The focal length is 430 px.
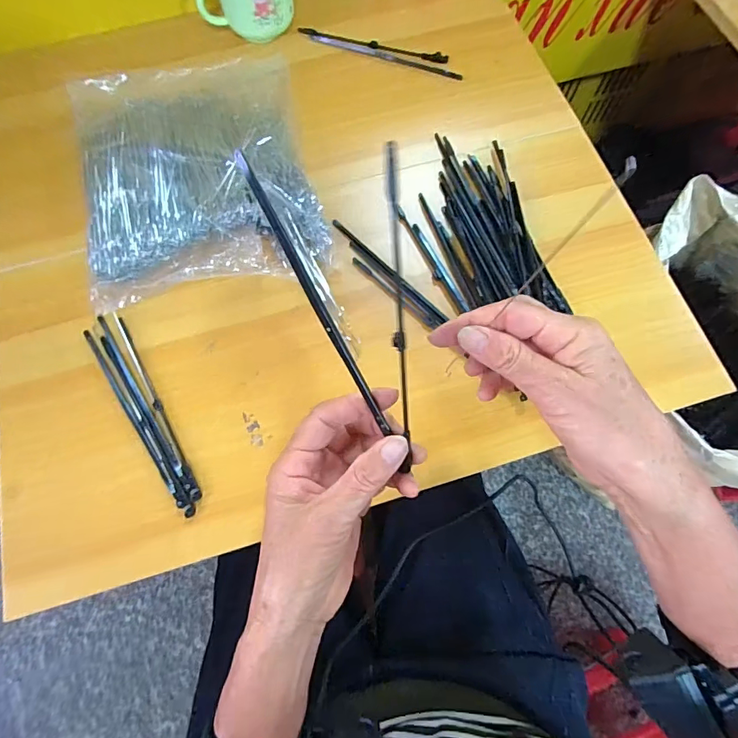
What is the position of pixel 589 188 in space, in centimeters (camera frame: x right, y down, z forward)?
(21.0, -17.2, 41.3)

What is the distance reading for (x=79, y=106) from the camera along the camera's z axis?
1.410 ft

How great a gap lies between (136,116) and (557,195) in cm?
40.7

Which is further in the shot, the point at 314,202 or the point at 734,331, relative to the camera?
the point at 734,331

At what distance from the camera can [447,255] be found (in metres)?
0.399

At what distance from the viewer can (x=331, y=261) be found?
0.393m

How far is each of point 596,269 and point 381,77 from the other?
1.001 ft

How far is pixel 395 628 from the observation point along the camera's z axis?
414mm

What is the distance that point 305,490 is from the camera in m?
0.247

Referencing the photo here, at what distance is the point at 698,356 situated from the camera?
0.374 metres

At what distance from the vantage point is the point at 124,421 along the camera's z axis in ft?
1.167

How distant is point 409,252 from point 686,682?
1.129ft

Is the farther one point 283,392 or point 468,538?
point 468,538

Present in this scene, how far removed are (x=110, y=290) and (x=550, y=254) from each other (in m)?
0.394

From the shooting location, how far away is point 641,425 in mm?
202

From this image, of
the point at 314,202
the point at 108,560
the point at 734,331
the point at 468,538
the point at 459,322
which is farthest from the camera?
the point at 734,331

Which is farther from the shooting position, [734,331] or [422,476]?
[734,331]

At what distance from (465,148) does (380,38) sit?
0.606 ft

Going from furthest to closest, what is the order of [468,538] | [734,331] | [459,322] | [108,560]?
1. [734,331]
2. [468,538]
3. [108,560]
4. [459,322]

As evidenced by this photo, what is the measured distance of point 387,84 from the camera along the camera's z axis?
465 mm

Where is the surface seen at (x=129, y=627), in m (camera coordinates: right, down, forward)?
(-0.426, 0.460, 0.771)

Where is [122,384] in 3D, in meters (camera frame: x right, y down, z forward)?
(-0.207, 0.013, 0.364)

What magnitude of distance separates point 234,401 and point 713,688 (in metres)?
0.345
